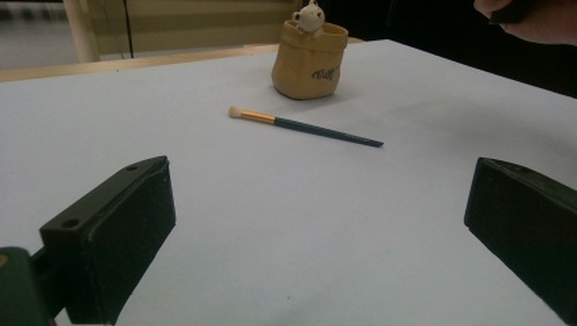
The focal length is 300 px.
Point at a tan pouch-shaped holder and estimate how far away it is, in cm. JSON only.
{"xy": [309, 67], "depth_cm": 33.0}
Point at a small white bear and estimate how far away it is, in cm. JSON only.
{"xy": [309, 14], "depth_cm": 29.6}
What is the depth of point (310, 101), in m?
0.358
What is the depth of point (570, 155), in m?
0.329
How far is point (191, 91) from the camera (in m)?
0.338
